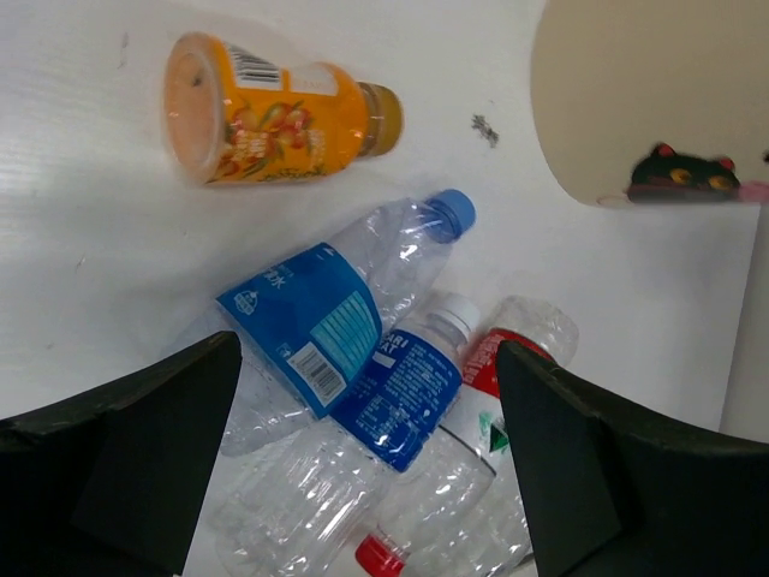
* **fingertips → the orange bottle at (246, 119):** 0.106 m
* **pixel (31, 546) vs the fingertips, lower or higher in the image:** lower
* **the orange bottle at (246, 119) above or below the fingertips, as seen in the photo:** above
